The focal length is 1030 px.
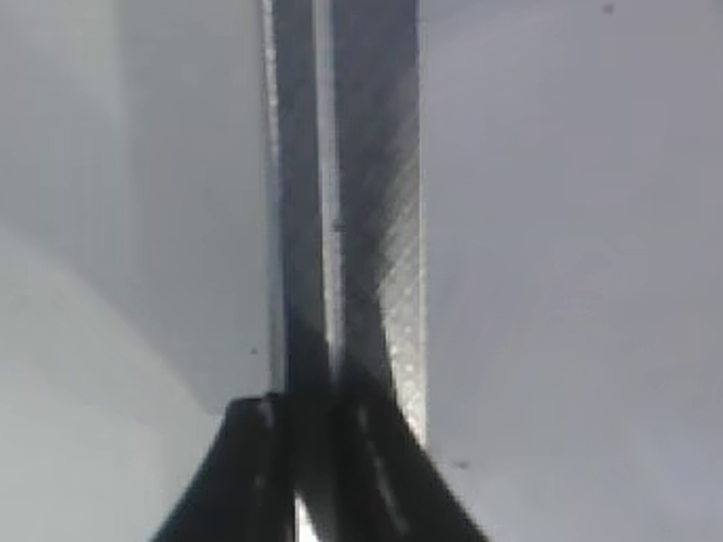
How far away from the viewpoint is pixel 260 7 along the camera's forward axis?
107 mm

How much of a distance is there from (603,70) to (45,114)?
60mm

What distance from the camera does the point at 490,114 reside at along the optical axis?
0.11 meters

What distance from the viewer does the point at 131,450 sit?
126 millimetres

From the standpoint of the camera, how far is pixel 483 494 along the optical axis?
130 millimetres

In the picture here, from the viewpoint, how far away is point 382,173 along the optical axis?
0.11m

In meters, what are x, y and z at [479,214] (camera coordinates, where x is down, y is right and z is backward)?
(-0.006, 0.013, -0.115)

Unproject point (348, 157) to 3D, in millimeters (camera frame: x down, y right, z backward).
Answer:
(-12, -1, -110)

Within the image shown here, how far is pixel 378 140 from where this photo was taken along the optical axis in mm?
109

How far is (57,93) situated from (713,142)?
0.235 feet

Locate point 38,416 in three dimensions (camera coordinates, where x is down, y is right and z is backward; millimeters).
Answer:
(17, -38, -123)

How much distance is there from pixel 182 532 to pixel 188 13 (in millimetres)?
52

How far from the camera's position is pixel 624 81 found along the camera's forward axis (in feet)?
0.37

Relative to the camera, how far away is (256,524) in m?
0.09

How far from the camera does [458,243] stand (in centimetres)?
11.6

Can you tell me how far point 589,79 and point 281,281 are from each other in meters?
0.04

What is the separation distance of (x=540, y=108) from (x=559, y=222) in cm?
1.4

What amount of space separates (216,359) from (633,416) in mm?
50
